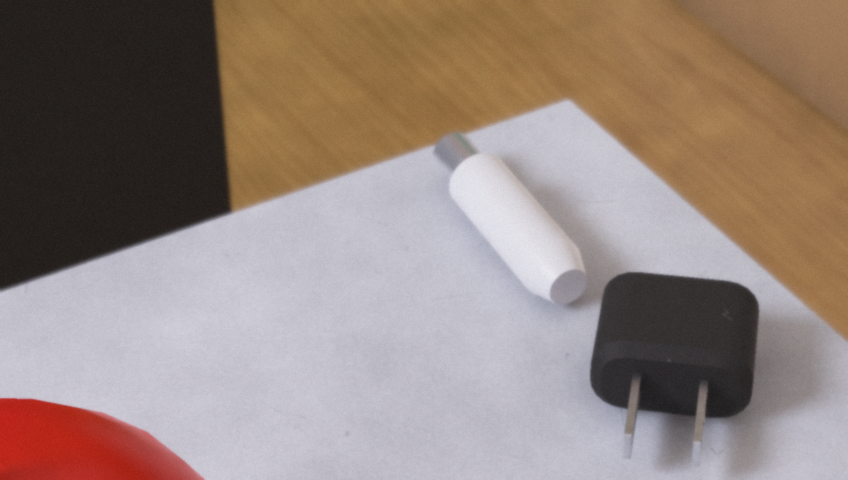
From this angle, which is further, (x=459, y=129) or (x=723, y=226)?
(x=459, y=129)

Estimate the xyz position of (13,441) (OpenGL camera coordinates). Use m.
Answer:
(-0.058, -0.028, -0.299)

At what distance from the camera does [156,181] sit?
29.76 inches

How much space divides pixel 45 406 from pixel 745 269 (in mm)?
184

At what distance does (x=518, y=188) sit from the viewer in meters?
0.45

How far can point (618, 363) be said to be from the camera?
15.86 inches

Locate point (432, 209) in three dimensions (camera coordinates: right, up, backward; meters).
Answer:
(0.002, 0.007, -0.465)

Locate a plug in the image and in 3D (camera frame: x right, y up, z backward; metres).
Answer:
(511,220), at (0.018, 0.004, -0.441)

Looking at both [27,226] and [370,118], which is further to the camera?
[370,118]

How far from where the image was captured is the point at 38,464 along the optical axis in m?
0.29

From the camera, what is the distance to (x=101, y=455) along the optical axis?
0.30 metres

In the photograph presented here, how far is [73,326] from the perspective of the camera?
0.43 meters

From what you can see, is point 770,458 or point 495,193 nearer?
point 770,458

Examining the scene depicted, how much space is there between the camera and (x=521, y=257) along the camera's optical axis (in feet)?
1.43

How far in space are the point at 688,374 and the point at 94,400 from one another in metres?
0.12

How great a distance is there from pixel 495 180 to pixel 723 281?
0.195ft

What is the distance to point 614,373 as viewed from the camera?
404mm

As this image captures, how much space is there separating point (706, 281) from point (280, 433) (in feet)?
0.29
